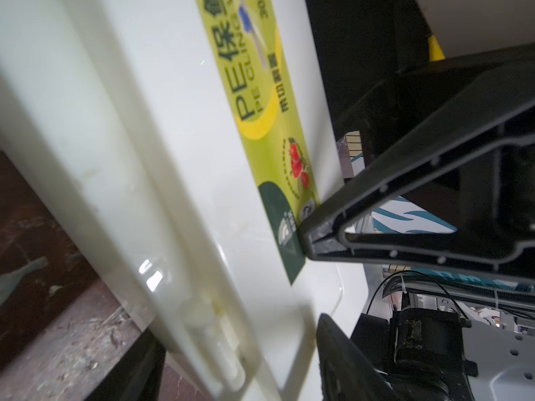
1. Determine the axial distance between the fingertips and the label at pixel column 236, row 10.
0.4 in.
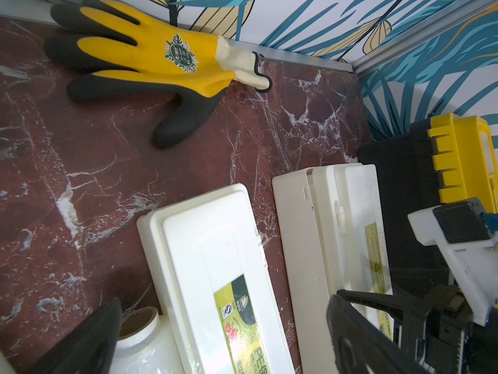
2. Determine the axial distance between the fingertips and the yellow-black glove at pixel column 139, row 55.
7.2 in.
